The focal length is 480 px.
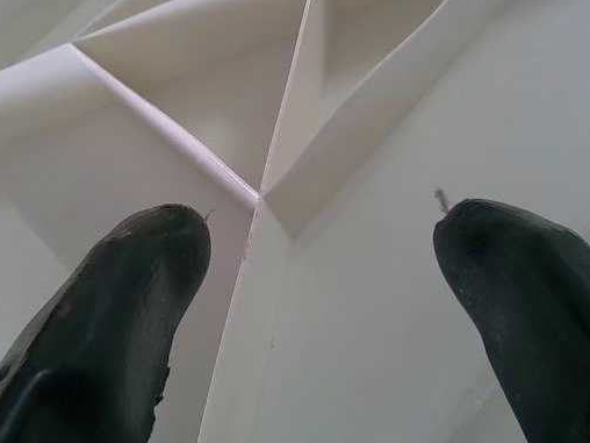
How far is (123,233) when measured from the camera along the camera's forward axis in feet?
0.25

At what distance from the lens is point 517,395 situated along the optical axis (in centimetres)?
7.6

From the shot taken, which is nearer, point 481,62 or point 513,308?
point 513,308

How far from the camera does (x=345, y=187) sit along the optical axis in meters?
0.14

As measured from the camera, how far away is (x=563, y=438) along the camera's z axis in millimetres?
66

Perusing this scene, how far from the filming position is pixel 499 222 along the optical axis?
81 mm

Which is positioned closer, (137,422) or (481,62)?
(137,422)

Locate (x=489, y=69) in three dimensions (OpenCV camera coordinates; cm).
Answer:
(5.8, -4.6, 14.0)

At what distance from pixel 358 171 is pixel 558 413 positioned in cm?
8.5

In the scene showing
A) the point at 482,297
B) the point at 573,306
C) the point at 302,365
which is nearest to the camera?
the point at 573,306

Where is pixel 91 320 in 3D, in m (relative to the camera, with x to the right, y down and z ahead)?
(-0.026, 0.013, 0.061)

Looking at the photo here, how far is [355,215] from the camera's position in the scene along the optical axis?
0.443ft

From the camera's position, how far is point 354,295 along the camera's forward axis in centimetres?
12.3

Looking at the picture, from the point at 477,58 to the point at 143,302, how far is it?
124mm

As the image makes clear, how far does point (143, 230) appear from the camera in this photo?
7.7 centimetres

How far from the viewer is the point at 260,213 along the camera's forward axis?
0.412ft

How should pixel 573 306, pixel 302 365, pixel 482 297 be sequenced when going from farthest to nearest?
pixel 302 365
pixel 482 297
pixel 573 306

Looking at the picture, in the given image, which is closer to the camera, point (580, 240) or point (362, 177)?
point (580, 240)

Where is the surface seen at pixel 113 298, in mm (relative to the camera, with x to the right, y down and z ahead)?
(-25, 10, 64)

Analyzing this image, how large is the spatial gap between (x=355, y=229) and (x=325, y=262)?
13 millimetres

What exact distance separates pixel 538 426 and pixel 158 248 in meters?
0.06
